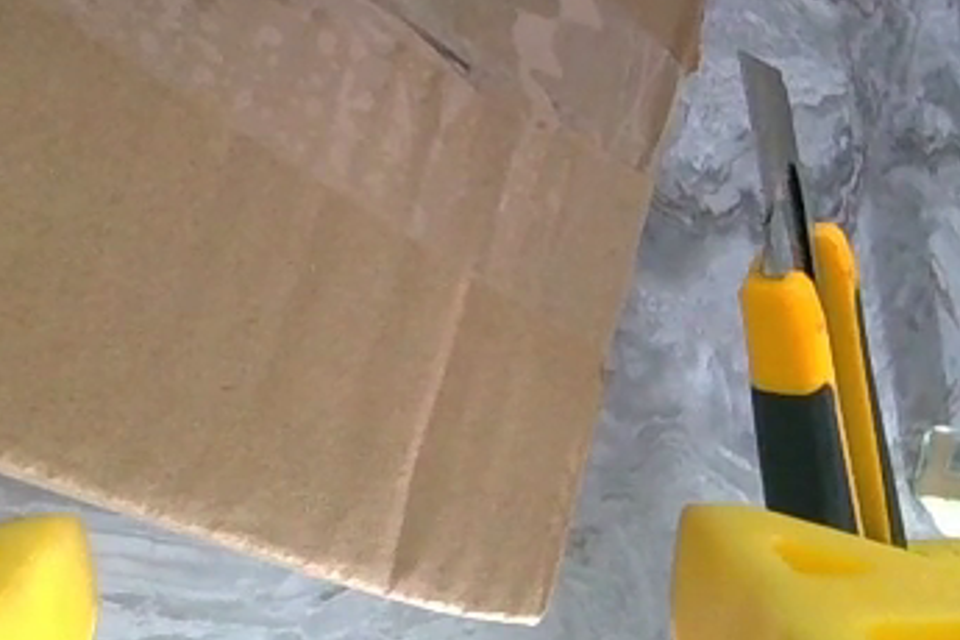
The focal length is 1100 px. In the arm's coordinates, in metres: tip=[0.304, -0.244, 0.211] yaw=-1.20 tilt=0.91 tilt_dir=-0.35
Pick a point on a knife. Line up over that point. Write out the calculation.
Knife: pixel (794, 354)
Spot straight below the gripper: (208, 532)
Gap right in the image ≈ 0.110 m
Gap up in the image ≈ 0.019 m
Image right, in the arm's axes = (cos(yaw), sin(yaw)) = (cos(-1.20), sin(-1.20)) = (0.362, -0.932)
Image up, in the arm's axes = (-sin(yaw), cos(yaw)) = (0.932, 0.362)
Move = gap right · image right + gap up · image up = 0.110 · (0.362, -0.932) + 0.019 · (0.932, 0.362) = (0.058, -0.096) m
Goal = tip + move = (0.304, -0.244) + (0.058, -0.096) = (0.362, -0.340) m
Distance to move = √(0.058² + (-0.096)²) = 0.112 m
Lined up to begin with (within 0.02 m)? 0.112 ≥ 0.02, so no
